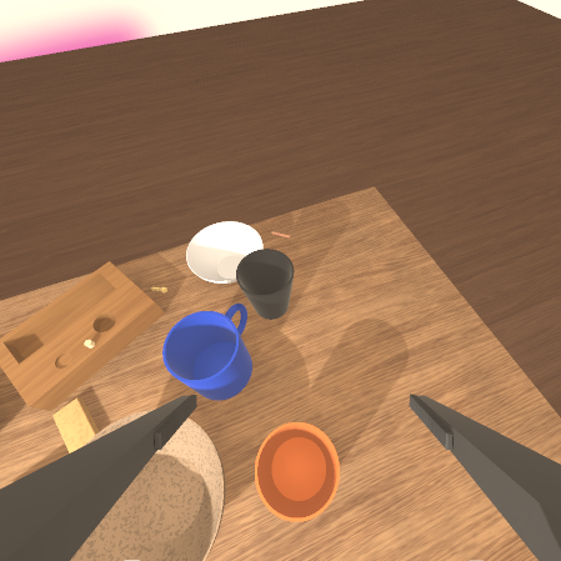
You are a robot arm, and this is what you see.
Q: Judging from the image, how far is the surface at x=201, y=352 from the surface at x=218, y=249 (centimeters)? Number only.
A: 18.8
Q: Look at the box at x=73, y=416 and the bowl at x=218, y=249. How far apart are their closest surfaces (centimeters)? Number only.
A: 22.9
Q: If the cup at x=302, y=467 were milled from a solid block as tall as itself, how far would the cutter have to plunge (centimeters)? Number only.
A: 9.2
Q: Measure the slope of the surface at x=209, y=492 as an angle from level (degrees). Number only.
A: 49
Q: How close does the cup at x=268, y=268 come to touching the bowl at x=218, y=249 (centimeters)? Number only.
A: 0.9
